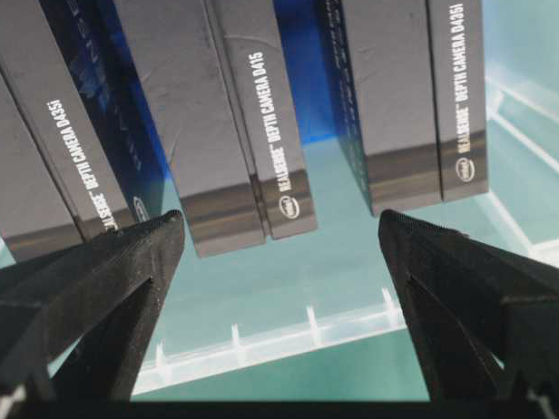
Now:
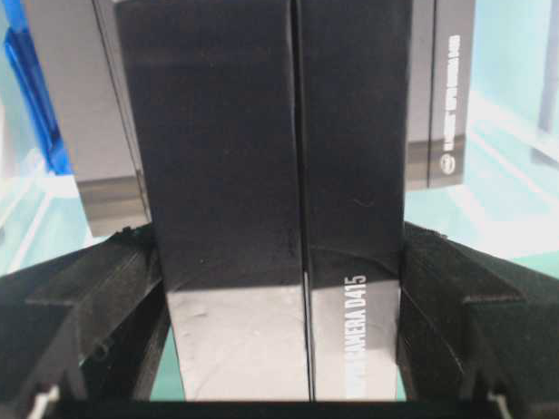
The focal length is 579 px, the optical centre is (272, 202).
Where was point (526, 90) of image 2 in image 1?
out of view
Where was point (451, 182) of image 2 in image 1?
[473, 192]
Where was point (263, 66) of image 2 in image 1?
out of view
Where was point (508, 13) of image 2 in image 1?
out of view
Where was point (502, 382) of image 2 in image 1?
on the gripper
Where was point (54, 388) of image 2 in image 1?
on the gripper
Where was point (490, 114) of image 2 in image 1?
[522, 94]
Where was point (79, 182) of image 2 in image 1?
[5, 236]
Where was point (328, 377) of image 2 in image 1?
out of view
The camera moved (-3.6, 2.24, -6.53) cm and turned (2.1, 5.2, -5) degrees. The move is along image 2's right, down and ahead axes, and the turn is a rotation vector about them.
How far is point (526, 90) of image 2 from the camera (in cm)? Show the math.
In image 1: out of view, so can't triangulate
Depth ~ 35.6 cm
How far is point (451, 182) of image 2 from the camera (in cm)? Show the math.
In image 1: (473, 192)
Lens distortion: small
Corrected for the turn = (473, 192) rotated by (-2.1, -5.2, 5) degrees = (415, 228)
Shift in y = 228 - 182 = 46 px
Pixels from centre = 228 - 202 = 26 px
Depth = (focal length * move down - pixels from centre * move ahead) / shift = (579 * 2.24 - 26 * (-6.53)) / 46 = (1296.96 - (-169.78)) / 46 = 1466.74 / 46 = 31.9 cm
